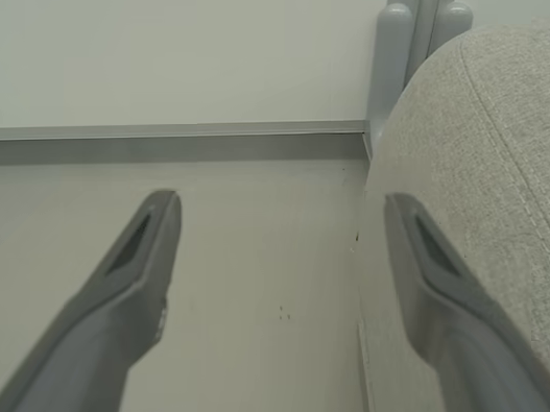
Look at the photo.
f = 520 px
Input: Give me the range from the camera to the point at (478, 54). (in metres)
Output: About 0.279 metres
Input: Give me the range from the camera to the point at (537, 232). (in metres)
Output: About 0.190 metres
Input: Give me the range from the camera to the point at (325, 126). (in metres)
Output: About 0.649 metres
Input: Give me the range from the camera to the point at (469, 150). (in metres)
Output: About 0.239 metres
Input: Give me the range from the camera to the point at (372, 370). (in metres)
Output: About 0.323 metres
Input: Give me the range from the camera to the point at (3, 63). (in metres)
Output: About 0.575 metres
